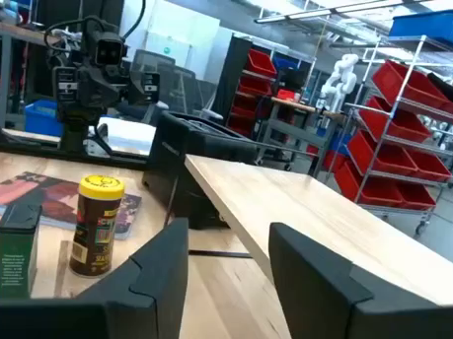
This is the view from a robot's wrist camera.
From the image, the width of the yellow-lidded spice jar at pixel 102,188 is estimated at 1.5 in.
